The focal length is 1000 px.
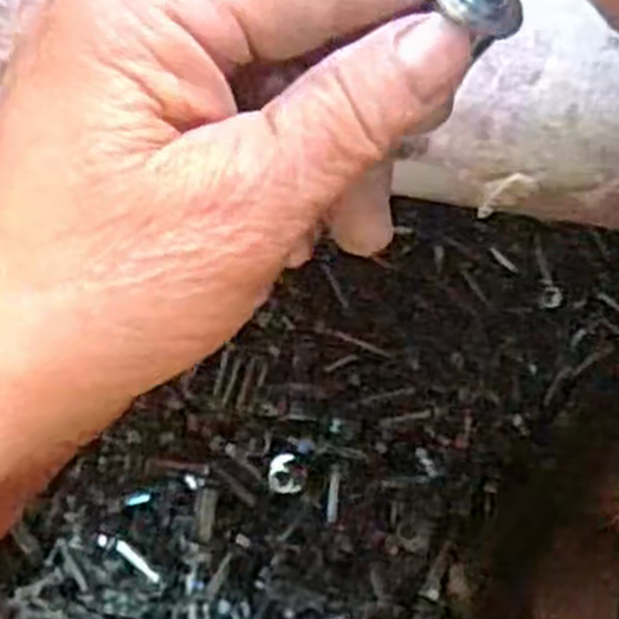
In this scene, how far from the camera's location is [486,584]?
28.58 inches

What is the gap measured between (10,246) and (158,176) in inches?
0.99

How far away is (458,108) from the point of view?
240 millimetres

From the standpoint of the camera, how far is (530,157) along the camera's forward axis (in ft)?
0.808

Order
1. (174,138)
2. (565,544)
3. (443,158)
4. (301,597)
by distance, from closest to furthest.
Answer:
(174,138) < (443,158) < (301,597) < (565,544)

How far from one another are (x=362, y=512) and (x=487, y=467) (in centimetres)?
12.2

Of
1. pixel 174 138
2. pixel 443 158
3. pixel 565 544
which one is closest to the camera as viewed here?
pixel 174 138

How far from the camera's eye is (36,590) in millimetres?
615

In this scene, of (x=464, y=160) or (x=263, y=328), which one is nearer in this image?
(x=464, y=160)

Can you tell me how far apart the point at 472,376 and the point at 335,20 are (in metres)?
0.544

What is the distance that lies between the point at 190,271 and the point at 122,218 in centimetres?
1.3

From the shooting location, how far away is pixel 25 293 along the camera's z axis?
0.150 meters

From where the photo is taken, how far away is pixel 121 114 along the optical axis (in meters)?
0.154

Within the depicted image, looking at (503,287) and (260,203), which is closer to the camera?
(260,203)

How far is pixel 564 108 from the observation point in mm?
244

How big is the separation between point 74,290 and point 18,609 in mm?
525

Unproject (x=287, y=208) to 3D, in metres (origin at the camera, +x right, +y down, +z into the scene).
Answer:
(-0.004, -0.016, 0.164)

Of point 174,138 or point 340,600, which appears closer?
point 174,138

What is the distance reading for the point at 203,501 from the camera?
580 mm

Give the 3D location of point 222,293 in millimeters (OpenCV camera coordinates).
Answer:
(-14, -3, 162)

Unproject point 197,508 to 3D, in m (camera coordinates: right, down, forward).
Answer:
(-0.065, 0.115, 0.580)

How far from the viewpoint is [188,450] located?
604 mm

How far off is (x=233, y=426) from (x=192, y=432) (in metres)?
0.030
